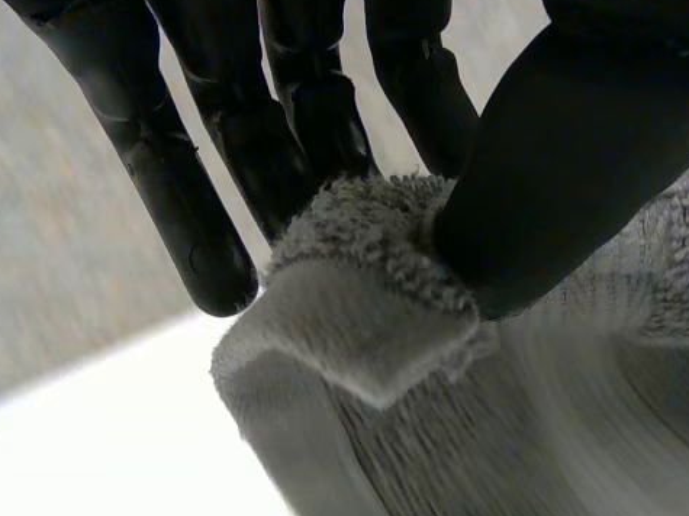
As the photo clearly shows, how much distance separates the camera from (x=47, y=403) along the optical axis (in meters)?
0.561

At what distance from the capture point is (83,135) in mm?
604

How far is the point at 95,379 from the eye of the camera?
22.69 inches

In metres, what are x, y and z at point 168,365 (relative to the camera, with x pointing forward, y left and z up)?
(0.525, 0.159, -0.099)

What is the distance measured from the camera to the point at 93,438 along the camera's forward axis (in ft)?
1.450

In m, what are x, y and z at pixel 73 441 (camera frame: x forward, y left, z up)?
(0.451, 0.212, -0.144)

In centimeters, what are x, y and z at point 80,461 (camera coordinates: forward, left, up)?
(41.4, 19.0, -14.7)

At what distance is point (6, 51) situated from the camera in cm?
57.4

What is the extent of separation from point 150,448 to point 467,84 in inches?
21.00

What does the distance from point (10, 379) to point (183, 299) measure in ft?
0.653

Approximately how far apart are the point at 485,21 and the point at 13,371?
2.173ft

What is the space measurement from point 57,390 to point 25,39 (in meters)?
0.343

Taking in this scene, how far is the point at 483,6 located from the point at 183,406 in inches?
21.78

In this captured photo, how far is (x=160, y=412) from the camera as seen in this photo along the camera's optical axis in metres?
0.438

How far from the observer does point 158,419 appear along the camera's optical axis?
424 millimetres

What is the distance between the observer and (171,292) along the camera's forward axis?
0.654m

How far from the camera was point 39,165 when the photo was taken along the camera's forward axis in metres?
0.599
